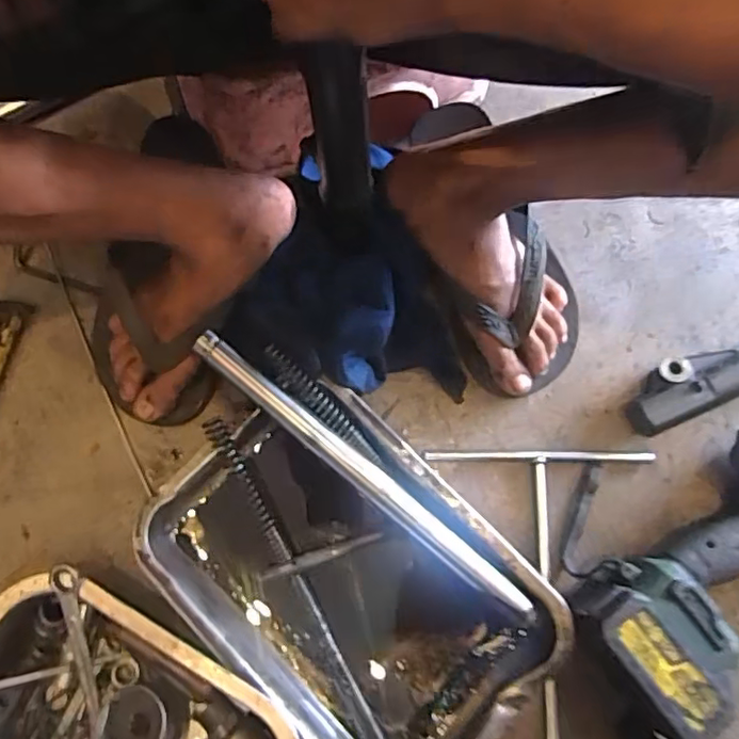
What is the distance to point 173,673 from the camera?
1.644 feet

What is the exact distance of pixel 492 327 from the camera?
54.2cm

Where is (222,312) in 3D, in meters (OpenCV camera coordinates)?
(-0.127, -0.050, 0.543)

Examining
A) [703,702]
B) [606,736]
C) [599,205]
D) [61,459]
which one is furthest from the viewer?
[599,205]

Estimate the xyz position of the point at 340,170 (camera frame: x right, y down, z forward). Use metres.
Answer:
(-0.021, -0.146, 0.455)

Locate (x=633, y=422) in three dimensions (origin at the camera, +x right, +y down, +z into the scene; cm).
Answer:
(23.6, 4.6, 58.4)

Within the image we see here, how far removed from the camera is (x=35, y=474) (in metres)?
0.568

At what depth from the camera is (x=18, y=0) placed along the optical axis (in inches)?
8.92

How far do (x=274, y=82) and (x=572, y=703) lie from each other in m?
0.548

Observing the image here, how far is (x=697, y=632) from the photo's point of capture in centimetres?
47.6

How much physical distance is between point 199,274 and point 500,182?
0.812 ft

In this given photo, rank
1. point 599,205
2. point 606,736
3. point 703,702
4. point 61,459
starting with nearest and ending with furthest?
point 703,702
point 606,736
point 61,459
point 599,205

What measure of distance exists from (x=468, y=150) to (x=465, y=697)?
43.3 cm

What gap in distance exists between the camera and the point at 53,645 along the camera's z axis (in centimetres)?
51.1

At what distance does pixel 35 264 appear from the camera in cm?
60.1

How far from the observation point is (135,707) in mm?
489

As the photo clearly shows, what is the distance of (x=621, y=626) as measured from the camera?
471 millimetres

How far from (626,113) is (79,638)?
1.760ft

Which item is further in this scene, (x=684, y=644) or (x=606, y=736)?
(x=606, y=736)

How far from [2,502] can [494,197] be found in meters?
0.492

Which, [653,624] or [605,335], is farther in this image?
[605,335]

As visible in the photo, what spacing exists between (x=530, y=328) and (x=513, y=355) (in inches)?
1.09
